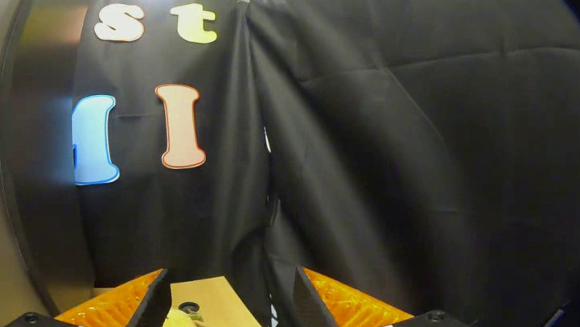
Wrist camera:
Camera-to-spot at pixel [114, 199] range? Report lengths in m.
0.596 meters.

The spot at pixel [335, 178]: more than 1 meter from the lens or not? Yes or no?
No.

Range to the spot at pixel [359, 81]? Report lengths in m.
0.656 meters.

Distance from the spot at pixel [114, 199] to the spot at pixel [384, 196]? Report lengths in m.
0.739 meters.

